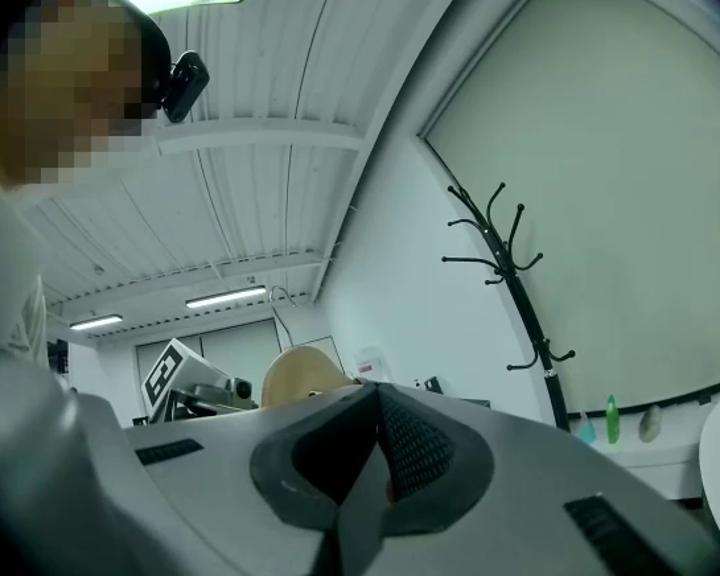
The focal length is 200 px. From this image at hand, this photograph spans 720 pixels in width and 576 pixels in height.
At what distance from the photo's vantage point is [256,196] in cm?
174.7

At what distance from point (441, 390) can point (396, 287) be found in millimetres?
897

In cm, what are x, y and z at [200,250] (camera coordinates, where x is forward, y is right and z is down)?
(214.7, -201.5, -46.0)

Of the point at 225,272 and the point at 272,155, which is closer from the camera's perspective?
the point at 272,155

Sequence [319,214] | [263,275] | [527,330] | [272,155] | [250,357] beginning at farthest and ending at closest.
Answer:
[250,357] → [263,275] → [319,214] → [272,155] → [527,330]

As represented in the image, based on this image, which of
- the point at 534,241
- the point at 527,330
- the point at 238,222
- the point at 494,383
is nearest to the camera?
the point at 527,330

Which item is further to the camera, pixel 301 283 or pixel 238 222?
pixel 301 283

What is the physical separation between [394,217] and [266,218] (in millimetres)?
1467

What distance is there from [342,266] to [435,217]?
1.752 m

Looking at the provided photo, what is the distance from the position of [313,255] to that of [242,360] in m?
2.905

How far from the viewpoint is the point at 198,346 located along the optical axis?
3.779 meters

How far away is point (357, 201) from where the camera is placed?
6.594 feet

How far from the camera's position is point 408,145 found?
3.851 feet

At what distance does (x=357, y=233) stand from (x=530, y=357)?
1.888m

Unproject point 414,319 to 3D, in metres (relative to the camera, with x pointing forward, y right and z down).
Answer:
(1.516, 0.422, 0.245)

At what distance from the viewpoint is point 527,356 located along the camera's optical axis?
74.2cm

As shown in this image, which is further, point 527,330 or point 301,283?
point 301,283

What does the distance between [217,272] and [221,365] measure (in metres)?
2.633

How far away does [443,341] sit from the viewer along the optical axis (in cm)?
126.5

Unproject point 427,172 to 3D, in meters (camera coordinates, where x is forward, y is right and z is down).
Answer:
(1.091, 0.411, -0.721)

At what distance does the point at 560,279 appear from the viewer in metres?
0.665

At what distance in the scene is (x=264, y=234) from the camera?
2322 millimetres

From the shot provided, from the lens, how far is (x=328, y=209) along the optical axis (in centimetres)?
226.5
